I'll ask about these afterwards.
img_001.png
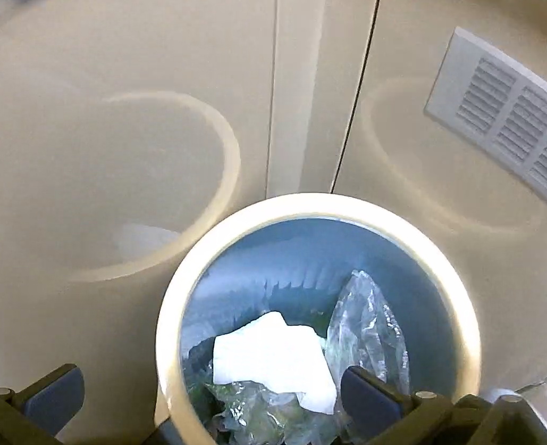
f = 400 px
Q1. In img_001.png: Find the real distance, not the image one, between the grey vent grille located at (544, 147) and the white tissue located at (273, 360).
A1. 37.7 cm

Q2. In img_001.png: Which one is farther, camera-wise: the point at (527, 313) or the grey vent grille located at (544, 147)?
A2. The point at (527, 313)

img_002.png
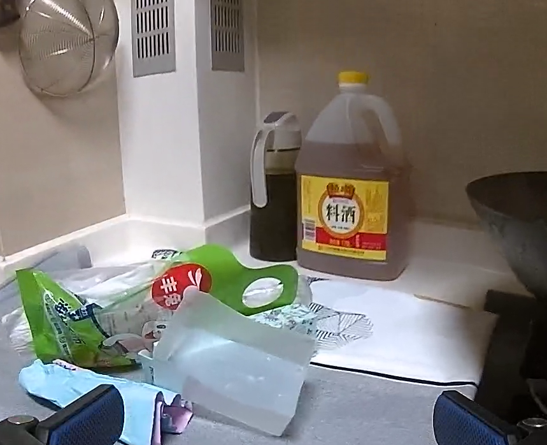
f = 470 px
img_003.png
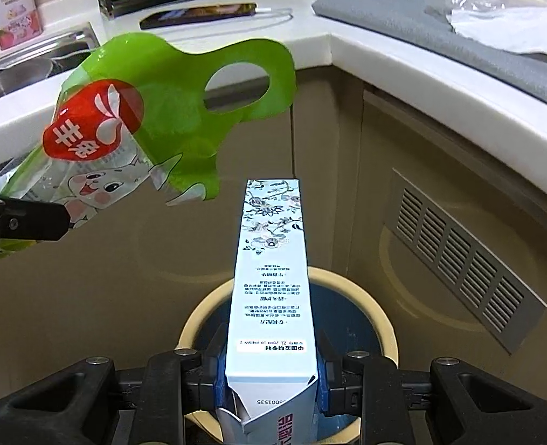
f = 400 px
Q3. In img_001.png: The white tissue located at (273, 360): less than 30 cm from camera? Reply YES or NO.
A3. NO

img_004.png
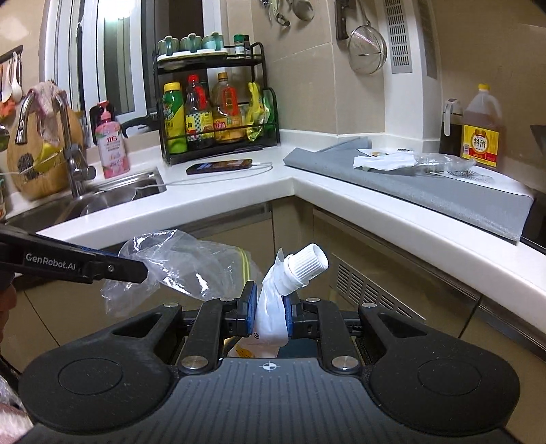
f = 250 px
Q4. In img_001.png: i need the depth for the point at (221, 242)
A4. 35.3 cm

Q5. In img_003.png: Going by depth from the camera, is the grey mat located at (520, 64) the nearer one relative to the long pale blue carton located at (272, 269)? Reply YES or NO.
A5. NO

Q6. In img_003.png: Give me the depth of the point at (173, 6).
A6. 63.7 cm

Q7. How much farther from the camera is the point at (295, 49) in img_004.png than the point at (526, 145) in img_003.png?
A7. 43.3 cm

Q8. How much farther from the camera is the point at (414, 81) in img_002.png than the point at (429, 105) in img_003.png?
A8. 27.3 cm

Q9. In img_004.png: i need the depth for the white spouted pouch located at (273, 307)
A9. 11.1 cm

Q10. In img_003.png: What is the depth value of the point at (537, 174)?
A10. 24.4 cm

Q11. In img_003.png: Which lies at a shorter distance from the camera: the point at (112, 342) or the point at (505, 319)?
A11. The point at (505, 319)

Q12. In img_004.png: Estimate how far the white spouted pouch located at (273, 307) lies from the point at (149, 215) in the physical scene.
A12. 35.2 cm

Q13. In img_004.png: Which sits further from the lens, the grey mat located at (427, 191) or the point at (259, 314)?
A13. The grey mat located at (427, 191)

